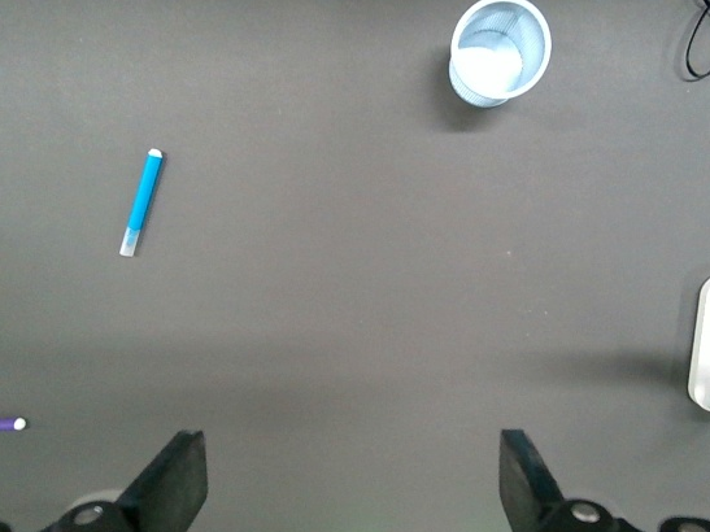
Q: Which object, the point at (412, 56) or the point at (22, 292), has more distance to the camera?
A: the point at (22, 292)
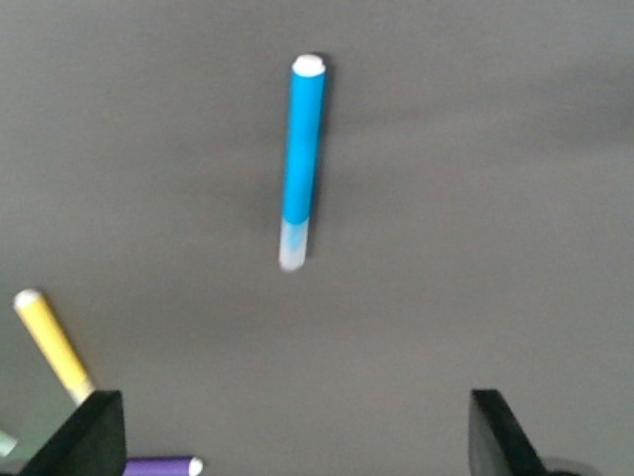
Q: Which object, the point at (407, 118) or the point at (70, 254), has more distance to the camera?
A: the point at (70, 254)
